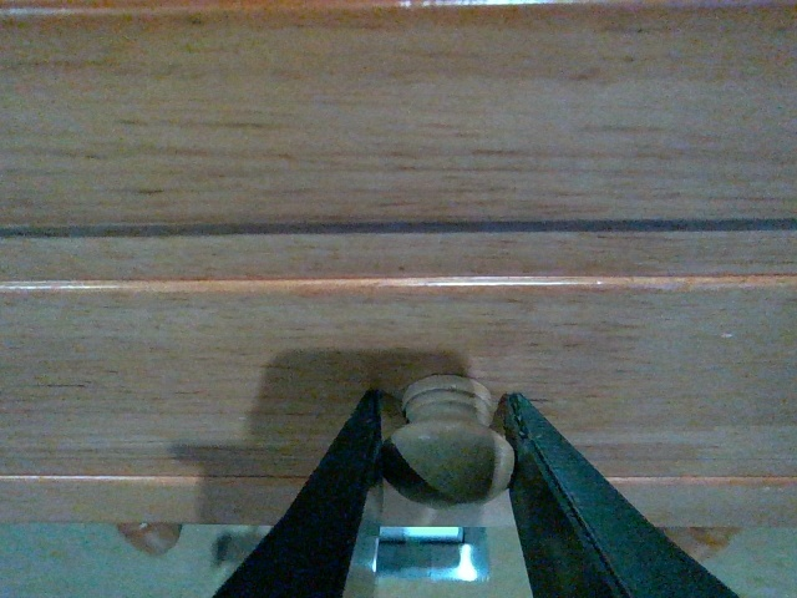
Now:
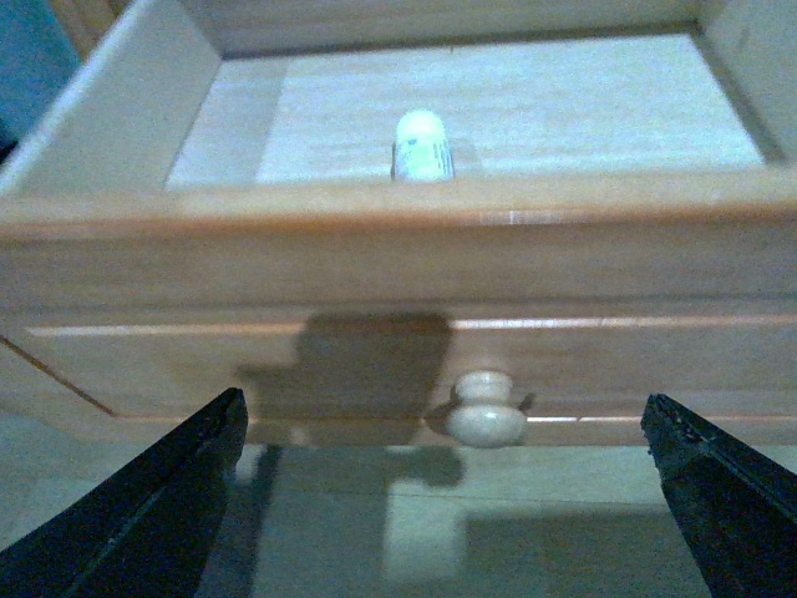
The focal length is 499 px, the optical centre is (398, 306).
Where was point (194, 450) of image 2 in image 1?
on the gripper
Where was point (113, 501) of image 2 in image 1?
on the gripper
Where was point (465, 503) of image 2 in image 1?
out of view
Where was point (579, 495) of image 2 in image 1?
out of view
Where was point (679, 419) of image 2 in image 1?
on the gripper
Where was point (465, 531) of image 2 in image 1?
out of view
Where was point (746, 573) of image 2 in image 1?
on the gripper
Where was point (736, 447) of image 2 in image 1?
on the gripper
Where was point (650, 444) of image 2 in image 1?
on the gripper
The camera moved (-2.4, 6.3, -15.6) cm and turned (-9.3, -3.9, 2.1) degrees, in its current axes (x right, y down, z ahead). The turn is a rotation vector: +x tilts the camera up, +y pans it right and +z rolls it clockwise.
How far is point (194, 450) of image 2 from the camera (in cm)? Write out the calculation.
Same point in image 1: it moves with the camera, so can't triangulate
Estimated depth ≈ 8.0 cm
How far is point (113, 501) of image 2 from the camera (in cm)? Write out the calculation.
Same point in image 1: it moves with the camera, so can't triangulate
Estimated depth ≈ 6.8 cm
